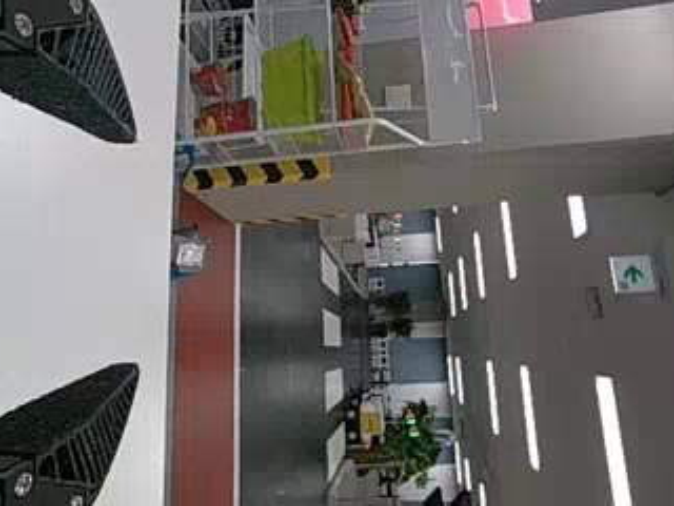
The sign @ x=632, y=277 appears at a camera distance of 2821 mm.
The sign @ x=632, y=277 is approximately 245 mm in width.
